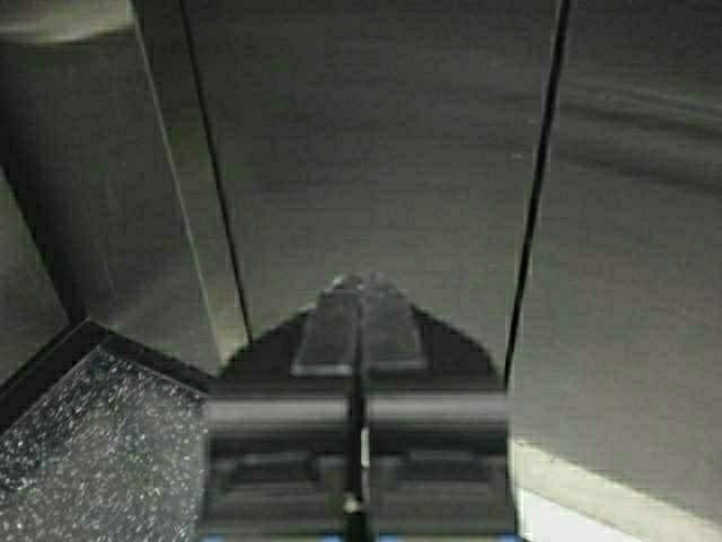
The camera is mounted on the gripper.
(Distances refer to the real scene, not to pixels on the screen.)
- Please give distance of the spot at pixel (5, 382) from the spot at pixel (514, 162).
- roughly 996 mm
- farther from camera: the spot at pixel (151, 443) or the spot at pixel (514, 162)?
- It would be the spot at pixel (151, 443).
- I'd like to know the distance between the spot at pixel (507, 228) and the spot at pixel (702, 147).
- 233 mm
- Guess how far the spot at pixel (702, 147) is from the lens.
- It's 641 mm away.
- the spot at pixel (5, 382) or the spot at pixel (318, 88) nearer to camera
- The closer one is the spot at pixel (318, 88).
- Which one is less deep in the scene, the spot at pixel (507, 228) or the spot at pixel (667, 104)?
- the spot at pixel (667, 104)
